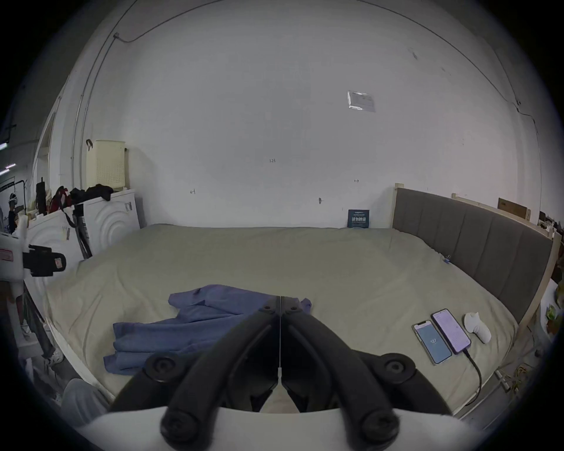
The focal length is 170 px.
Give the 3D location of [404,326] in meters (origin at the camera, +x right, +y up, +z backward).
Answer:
(0.328, -0.270, -0.313)

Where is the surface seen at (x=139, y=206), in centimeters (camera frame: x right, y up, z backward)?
(-139.1, 18.8, -123.3)

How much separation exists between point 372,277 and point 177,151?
1521 millimetres

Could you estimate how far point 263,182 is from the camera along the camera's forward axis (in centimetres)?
114.8

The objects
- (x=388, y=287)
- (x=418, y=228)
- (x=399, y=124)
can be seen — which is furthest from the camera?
(x=399, y=124)

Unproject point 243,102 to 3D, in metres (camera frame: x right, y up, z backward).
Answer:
(-0.282, 0.899, -0.983)

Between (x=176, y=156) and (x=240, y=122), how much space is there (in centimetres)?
59.2

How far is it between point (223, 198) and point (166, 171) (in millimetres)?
596

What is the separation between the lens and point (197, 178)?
115.3 cm

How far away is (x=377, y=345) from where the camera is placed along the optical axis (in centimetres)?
28.4

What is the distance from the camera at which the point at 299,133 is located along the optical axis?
104.1 cm

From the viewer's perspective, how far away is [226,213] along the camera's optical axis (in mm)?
1221

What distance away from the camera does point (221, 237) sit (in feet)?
3.172

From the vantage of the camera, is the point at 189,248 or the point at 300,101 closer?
the point at 189,248

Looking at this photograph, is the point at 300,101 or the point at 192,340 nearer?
the point at 192,340

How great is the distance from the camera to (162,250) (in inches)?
28.67

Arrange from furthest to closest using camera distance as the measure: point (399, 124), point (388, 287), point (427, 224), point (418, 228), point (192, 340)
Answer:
1. point (399, 124)
2. point (418, 228)
3. point (427, 224)
4. point (388, 287)
5. point (192, 340)

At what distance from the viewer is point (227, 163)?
111.8 centimetres

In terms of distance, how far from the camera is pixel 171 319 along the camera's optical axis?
0.333 metres

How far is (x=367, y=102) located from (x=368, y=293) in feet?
4.284

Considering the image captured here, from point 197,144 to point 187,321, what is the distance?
1.214 metres

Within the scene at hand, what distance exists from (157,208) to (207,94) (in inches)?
41.69

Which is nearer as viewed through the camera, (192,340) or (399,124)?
(192,340)
